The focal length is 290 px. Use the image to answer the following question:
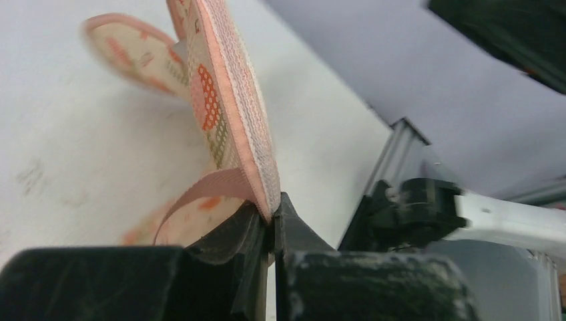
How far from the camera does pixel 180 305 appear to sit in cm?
3.7

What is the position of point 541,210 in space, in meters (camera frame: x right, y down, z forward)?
(0.351, 0.062, 0.385)

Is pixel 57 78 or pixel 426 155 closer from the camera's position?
pixel 57 78

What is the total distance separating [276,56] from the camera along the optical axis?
558mm

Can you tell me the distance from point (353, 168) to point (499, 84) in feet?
1.037

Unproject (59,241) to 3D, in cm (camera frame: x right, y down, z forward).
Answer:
(-22.5, 7.8, 28.9)

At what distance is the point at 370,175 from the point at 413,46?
0.884 feet

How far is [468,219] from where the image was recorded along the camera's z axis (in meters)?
0.374

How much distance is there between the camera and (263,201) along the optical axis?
107 mm

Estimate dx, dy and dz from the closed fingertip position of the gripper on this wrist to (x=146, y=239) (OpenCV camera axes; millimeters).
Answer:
(-148, 68, 176)

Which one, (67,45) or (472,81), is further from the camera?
(472,81)

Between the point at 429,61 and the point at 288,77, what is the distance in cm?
28.3

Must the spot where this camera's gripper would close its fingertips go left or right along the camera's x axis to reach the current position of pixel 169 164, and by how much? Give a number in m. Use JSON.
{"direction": "left", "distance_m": 0.141}

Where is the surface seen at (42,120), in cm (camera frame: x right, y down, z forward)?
(-27.1, -5.0, 32.4)

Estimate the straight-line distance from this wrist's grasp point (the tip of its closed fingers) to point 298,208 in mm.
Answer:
303

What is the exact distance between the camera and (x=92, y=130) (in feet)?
1.132

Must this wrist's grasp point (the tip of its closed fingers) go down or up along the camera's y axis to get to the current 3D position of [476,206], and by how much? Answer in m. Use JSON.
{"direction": "down", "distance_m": 0.040}

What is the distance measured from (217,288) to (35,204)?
343 mm

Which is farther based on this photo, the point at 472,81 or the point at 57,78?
the point at 472,81

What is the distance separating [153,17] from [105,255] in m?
0.520

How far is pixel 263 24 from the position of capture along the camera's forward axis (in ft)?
1.894

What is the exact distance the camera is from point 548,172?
592 millimetres

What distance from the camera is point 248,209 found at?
111 mm

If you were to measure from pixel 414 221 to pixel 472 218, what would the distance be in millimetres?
73

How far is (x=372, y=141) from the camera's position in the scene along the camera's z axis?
1.968 feet

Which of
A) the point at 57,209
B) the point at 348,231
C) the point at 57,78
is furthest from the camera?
the point at 348,231

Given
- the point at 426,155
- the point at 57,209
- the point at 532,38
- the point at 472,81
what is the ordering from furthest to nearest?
1. the point at 426,155
2. the point at 472,81
3. the point at 57,209
4. the point at 532,38
